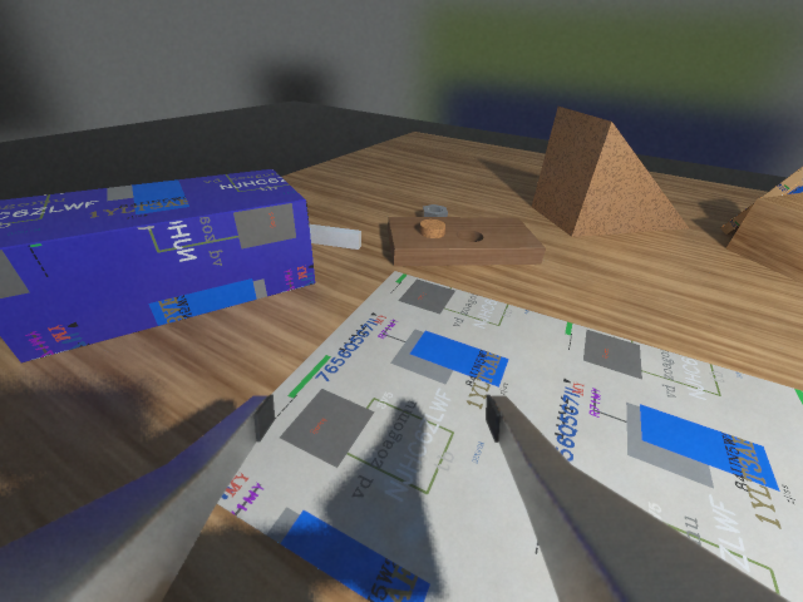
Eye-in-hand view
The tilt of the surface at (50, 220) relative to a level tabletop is 0 deg.
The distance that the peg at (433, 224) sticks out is 0.9 centimetres.
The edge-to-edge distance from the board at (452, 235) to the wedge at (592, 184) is 5.7 centimetres.
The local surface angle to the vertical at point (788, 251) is 0 deg.
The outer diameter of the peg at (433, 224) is 2.4 centimetres.
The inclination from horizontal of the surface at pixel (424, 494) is 0 deg.
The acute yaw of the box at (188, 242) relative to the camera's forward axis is 56 deg.
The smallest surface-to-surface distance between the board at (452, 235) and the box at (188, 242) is 7.1 centimetres.
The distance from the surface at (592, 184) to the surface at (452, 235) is 15.1 centimetres.
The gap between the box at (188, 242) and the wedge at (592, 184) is 27.6 centimetres.
